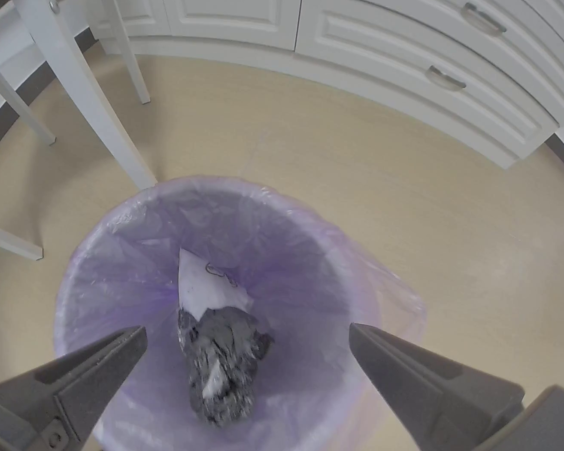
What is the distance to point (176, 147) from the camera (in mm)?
457

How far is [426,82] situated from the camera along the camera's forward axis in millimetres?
477

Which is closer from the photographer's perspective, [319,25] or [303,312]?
[303,312]

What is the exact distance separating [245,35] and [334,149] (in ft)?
1.343

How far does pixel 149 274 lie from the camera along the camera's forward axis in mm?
193

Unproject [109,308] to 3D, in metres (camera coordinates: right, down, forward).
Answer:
(-0.151, 0.077, 0.155)

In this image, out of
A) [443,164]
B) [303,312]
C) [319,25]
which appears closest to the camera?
[303,312]

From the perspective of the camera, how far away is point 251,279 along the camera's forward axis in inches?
8.63

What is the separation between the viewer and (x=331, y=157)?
0.497 m

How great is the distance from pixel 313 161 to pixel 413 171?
260 millimetres

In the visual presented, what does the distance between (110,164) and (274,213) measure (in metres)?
0.486

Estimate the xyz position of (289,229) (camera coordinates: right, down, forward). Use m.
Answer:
(0.006, 0.003, 0.172)

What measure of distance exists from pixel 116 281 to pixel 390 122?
2.299ft

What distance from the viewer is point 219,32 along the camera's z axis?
49.5 cm

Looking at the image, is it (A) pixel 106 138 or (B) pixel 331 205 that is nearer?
(A) pixel 106 138

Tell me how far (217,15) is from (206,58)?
0.171 meters

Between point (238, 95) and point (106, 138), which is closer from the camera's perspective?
point (106, 138)

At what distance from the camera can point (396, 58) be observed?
17.82 inches

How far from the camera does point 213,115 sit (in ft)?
1.657

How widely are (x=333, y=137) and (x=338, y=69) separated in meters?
0.225

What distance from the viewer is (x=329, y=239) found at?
0.539 feet

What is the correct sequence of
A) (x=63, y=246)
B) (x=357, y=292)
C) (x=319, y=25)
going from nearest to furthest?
1. (x=357, y=292)
2. (x=63, y=246)
3. (x=319, y=25)

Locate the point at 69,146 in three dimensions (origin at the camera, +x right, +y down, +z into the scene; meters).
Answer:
(-0.580, -0.219, 0.419)
